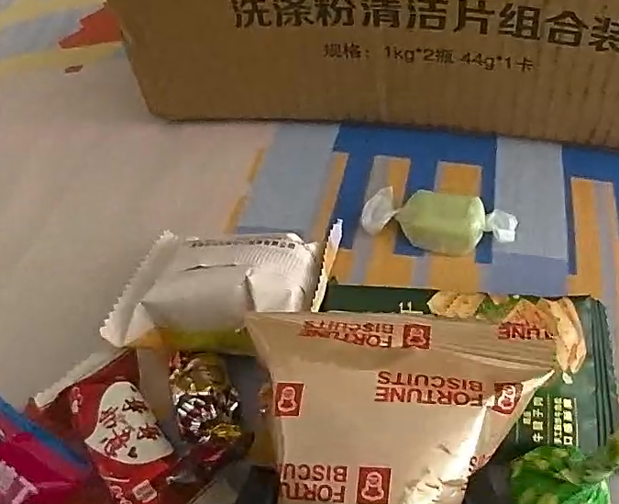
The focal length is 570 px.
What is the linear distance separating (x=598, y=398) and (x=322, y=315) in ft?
0.26

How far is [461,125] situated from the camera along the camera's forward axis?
0.663 feet

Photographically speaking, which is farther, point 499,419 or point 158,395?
point 158,395

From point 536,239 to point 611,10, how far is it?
7.9 centimetres

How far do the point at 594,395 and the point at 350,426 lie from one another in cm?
7.7

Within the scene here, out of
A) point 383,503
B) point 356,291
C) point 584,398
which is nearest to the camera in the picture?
point 383,503

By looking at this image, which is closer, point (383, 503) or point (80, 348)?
point (383, 503)

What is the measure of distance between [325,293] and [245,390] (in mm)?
38

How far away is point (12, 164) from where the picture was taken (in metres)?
0.25

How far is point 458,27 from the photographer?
0.17m

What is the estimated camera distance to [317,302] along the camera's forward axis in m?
0.15

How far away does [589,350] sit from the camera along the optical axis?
13.9cm

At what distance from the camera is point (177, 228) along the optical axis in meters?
0.20

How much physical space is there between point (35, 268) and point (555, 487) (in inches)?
7.55

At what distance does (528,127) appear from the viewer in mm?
193

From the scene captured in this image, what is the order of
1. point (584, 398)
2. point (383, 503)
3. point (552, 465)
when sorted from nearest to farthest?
1. point (383, 503)
2. point (552, 465)
3. point (584, 398)

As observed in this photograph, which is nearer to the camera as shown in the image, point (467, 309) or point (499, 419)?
point (499, 419)

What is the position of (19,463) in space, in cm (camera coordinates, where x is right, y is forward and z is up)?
(-8.3, 13.6, -5.6)

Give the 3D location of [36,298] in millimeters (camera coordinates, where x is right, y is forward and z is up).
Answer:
(-102, 192, -14)

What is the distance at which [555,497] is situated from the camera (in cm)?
10.3

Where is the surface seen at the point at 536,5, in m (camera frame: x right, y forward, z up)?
(0.067, 0.153, 0.078)

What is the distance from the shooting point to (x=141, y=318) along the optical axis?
0.15 m
